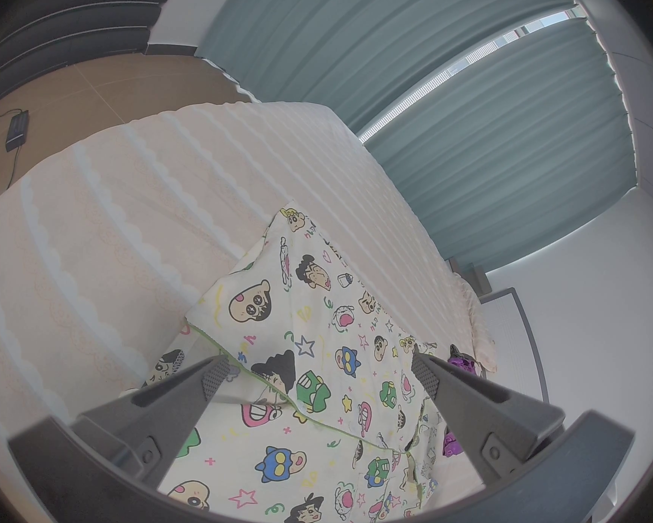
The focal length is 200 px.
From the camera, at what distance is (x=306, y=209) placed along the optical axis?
13.98 inches

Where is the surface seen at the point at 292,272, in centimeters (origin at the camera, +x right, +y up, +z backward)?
(-4.6, -1.5, -26.2)

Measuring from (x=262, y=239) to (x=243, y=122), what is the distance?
28.6cm

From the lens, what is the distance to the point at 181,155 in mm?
206

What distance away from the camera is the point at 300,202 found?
35.2 centimetres

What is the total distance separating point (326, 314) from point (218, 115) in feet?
1.354

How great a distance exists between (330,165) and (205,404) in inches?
23.16

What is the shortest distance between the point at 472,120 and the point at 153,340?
173.4 centimetres

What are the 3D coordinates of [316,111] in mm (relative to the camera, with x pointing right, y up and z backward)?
(-41, 651, -722)

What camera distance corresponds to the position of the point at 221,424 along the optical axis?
120mm

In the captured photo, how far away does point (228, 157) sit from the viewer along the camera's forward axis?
0.268 meters

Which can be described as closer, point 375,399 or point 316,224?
point 375,399

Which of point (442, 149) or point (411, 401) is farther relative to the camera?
point (442, 149)

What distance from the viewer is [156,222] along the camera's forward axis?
0.520ft

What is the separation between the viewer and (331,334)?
0.857 ft

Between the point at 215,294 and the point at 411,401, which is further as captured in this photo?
the point at 411,401

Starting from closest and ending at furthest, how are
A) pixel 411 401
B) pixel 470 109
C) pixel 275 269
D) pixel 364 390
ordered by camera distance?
pixel 275 269 < pixel 364 390 < pixel 411 401 < pixel 470 109

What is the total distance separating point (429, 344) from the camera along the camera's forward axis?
18.58 inches

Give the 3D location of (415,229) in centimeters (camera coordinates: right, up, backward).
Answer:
(47.7, 17.2, -99.3)

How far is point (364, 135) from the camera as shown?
1234 millimetres

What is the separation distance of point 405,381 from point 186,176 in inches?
20.16

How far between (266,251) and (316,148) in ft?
1.434

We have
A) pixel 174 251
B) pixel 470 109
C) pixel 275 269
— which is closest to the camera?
pixel 174 251
